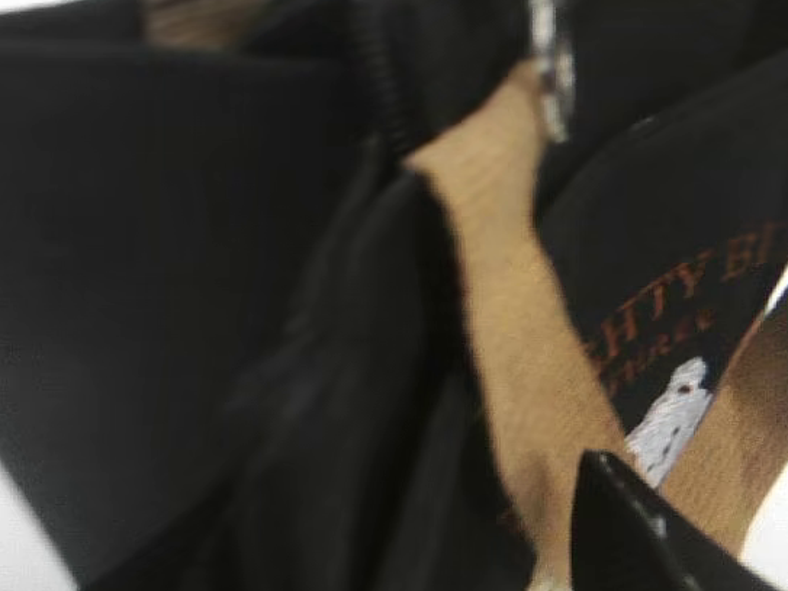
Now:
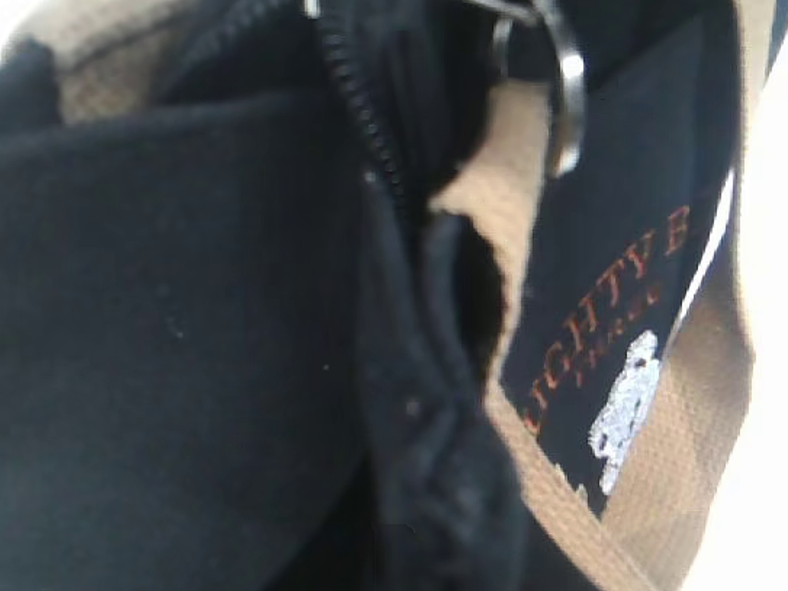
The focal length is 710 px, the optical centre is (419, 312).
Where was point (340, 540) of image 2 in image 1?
on the gripper
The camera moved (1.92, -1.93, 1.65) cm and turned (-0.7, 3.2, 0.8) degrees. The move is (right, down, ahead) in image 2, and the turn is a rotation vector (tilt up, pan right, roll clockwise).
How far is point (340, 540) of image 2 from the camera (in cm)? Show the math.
In image 1: it moves with the camera, so can't triangulate
Depth by eye ≈ 8.7 cm
